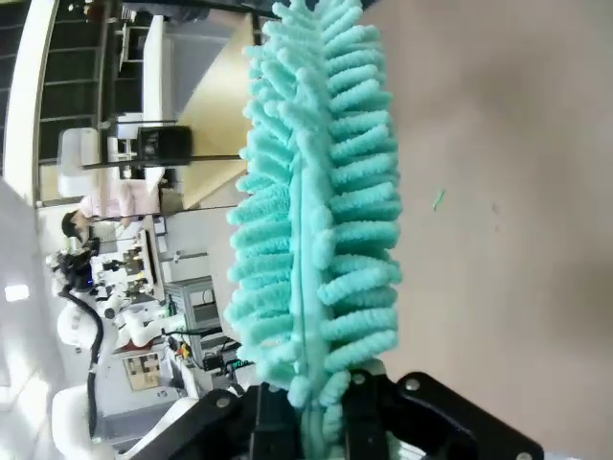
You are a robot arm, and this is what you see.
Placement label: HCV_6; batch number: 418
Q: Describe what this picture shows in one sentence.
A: A black gripper holds a fluffy teal duster in a lab-like room, with a person, white robot arms and tables in the background, and the view turned sideways.
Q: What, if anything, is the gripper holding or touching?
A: The gripper is holding a fluffy teal duster.
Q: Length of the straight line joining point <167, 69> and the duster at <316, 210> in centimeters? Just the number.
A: 194.0
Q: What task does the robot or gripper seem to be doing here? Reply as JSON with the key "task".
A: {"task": "holding a cleaning tool, possibly to dust or clean"}
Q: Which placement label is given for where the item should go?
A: HCV_6
